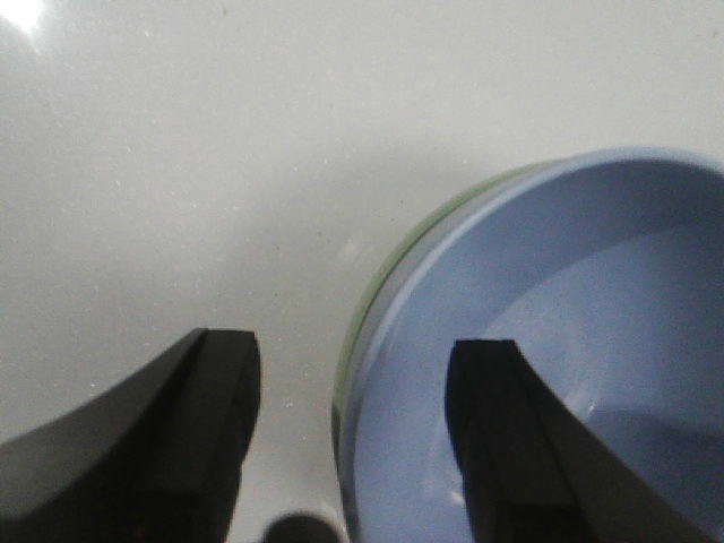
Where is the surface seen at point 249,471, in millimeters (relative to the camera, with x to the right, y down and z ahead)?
(-40, 80, 197)

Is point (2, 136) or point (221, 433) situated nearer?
point (221, 433)

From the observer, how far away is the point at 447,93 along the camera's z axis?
0.20 metres

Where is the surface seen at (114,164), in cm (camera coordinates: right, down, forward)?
(-8.3, -2.7, 18.8)

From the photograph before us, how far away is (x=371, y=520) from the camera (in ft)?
0.47

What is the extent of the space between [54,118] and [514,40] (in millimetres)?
160

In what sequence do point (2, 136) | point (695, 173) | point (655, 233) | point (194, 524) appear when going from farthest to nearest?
point (2, 136), point (655, 233), point (695, 173), point (194, 524)

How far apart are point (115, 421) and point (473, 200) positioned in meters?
0.11

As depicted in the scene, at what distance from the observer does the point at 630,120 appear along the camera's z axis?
20.7 cm

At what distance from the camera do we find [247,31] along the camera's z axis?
0.19 meters

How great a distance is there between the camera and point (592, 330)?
183 millimetres

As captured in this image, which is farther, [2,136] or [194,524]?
[2,136]

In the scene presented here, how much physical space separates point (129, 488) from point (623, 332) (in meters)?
0.16

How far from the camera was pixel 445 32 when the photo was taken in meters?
0.20

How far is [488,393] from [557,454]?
0.056 ft

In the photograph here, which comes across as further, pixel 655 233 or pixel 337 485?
pixel 337 485

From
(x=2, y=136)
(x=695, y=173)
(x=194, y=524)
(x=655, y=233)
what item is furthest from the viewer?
(x=2, y=136)

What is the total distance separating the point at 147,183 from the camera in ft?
0.62

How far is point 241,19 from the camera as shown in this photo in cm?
19.0

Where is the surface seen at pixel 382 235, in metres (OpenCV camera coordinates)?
(0.007, -0.004, 0.196)

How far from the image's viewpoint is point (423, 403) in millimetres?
170

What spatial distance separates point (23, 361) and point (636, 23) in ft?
0.81

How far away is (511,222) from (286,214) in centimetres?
7.9
